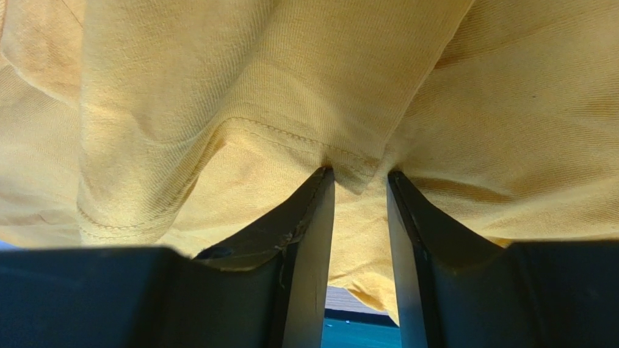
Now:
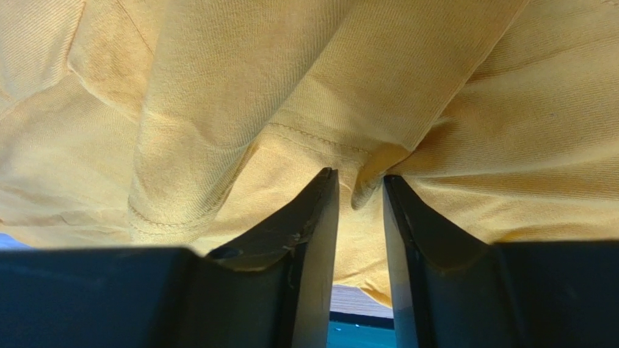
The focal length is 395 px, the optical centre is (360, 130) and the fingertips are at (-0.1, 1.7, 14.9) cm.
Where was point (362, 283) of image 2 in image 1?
[350, 284]
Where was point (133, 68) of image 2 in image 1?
[76, 57]
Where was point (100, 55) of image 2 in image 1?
[34, 42]
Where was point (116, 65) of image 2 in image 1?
[55, 53]
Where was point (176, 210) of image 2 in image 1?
[123, 212]
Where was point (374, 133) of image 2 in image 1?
[346, 124]
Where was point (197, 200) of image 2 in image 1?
[145, 201]
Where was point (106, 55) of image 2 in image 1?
[41, 42]
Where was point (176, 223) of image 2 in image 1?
[126, 225]
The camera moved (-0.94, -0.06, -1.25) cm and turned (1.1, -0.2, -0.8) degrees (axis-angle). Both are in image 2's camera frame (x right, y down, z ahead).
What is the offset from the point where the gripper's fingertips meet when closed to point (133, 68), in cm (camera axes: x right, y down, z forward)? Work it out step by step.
Match in image 1: (76, 57)
Lens distortion: small
Corrected for the turn = (76, 57) rotated by (-1.1, 0.2, 0.8) degrees = (80, 61)
Shift in x = 80 − 133 = -53 px
Pixels from centre = 80 − 360 = -280 px
Depth = (focal length × move right − pixels from centre × move ahead) / shift = (395 × (-0.94) − (-280) × (-1.25)) / (-53) = (-371.3 − 350) / (-53) = -721.3 / (-53) = 13.6 cm
Right of the camera = (x − centre x) × depth / focal length = (133 − 360) × 13.6 / 395 = -7.8 cm
Down from the camera = (y − centre y) × depth / focal length = (68 − 130) × 13.6 / 395 = -2.1 cm
Offset = (right, down, depth) − fingertips = (-7.8, -2.1, 13.6) − (-0.1, 1.7, 14.9) = (-7.7, -3.8, -1.3) cm
Between the fingers? no
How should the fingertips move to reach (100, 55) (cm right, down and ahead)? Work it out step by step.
Match in image 1: (34, 42)
Lens distortion: small
Corrected for the turn = (34, 42) rotated by (-1.1, 0.2, 0.8) degrees = (39, 46)
Shift in x = 39 − 100 = -61 px
Pixels from centre = 39 − 360 = -321 px
Depth = (focal length × move right − pixels from centre × move ahead) / shift = (395 × (-0.94) − (-321) × (-1.25)) / (-61) = (-371.3 − 401.25) / (-61) = -772.55 / (-61) = 12.7 cm
Right of the camera = (x − centre x) × depth / focal length = (100 − 360) × 12.7 / 395 = -8.4 cm
Down from the camera = (y − centre y) × depth / focal length = (55 − 130) × 12.7 / 395 = -2.4 cm
Offset = (right, down, depth) − fingertips = (-8.4, -2.4, 12.7) − (-0.1, 1.7, 14.9) = (-8.3, -4.1, -2.2) cm
Between the fingers? no
